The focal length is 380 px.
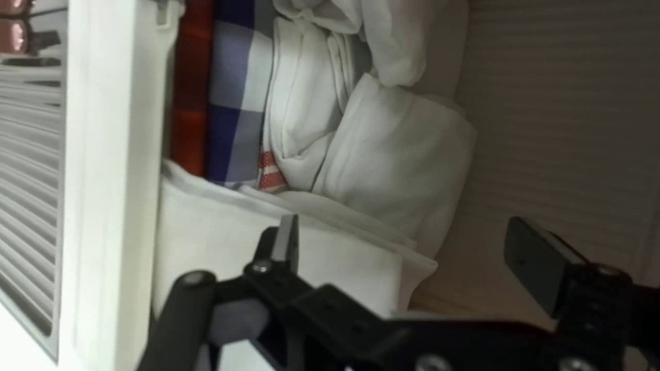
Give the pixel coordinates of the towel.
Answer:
[337, 253]

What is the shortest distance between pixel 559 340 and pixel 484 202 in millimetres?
351

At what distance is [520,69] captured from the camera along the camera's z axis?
0.382 metres

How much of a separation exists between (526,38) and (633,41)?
8.7 cm

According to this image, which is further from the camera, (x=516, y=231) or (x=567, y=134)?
(x=567, y=134)

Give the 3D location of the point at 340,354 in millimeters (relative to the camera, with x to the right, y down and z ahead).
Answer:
(2, 37, 83)

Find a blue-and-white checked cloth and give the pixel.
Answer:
(236, 98)

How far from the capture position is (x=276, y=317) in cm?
10.7

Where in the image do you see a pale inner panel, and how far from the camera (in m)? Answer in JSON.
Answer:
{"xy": [562, 102], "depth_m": 0.365}

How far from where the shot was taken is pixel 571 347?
0.078 m

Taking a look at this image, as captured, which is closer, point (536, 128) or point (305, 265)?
point (305, 265)

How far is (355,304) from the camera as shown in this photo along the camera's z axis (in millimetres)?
92

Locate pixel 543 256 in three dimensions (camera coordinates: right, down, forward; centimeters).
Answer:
(7.6, 2.5, 13.5)

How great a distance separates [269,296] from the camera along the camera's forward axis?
103 millimetres

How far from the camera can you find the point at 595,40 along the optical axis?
1.142ft

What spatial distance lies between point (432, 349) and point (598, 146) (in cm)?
36.4

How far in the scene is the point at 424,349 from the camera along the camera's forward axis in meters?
0.077

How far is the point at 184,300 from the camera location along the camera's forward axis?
0.321 feet

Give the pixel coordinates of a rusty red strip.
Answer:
(191, 93)

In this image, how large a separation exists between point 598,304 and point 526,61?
348 millimetres

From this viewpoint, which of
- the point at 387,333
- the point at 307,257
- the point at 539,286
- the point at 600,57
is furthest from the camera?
the point at 600,57
